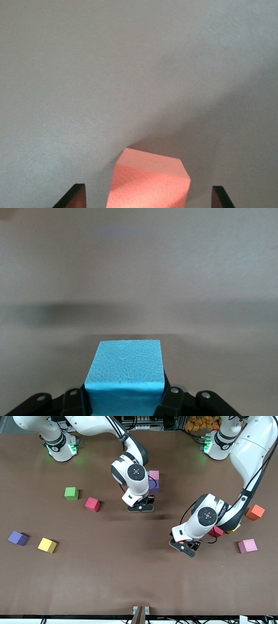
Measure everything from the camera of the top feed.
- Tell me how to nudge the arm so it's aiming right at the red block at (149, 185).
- right 0.0 cm, up 0.8 cm
